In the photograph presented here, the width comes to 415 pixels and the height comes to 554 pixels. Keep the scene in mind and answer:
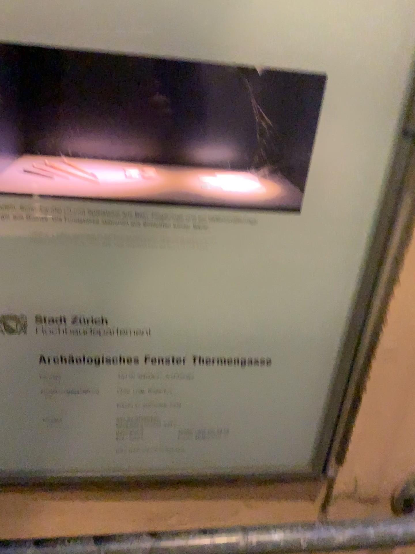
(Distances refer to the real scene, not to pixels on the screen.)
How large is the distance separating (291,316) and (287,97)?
33cm

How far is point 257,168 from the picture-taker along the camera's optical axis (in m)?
0.75

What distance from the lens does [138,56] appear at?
1.60ft

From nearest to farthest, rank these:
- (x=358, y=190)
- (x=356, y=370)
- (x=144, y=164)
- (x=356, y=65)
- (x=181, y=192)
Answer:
(x=356, y=65)
(x=358, y=190)
(x=181, y=192)
(x=356, y=370)
(x=144, y=164)

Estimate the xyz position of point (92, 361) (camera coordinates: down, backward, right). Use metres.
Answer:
(0.12, -0.62, -0.15)

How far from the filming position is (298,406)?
2.24 feet

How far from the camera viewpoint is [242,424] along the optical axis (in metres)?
0.69

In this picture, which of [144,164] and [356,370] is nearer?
[356,370]

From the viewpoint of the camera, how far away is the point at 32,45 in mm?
459

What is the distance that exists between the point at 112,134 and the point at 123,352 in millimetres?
335

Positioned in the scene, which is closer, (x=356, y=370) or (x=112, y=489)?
(x=356, y=370)

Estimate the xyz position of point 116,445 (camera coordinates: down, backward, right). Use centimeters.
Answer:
(26, -68, -13)

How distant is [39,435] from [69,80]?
0.52 meters

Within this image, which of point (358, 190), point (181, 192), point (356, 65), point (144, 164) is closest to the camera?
point (356, 65)

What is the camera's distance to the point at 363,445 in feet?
2.43

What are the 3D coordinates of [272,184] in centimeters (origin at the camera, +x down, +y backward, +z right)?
(-13, -71, 10)

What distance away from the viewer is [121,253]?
0.56 meters

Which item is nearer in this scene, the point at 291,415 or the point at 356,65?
the point at 356,65

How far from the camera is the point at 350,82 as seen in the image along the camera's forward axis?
501mm

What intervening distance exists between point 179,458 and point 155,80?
1.88ft

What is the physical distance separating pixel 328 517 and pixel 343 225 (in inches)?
21.3

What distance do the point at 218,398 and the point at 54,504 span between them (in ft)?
1.06

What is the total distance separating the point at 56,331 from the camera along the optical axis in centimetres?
59
